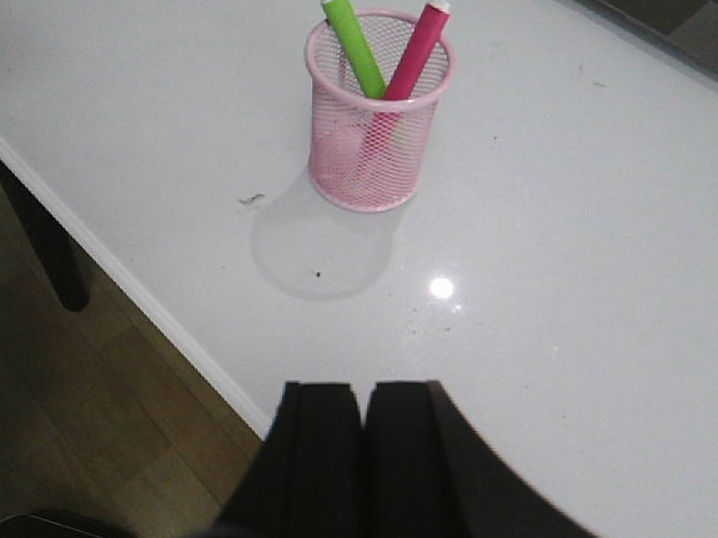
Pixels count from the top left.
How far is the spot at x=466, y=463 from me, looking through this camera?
Approximately 87 mm

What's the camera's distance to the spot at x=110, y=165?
Approximately 429 mm

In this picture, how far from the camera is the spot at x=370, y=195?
Approximately 411 mm

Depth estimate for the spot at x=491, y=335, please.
Approximately 382 mm

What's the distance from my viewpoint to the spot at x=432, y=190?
Approximately 441 mm

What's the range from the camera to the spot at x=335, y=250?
Approximately 406 mm

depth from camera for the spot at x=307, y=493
Approximately 83 mm

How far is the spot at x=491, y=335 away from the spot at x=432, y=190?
Approximately 118 mm

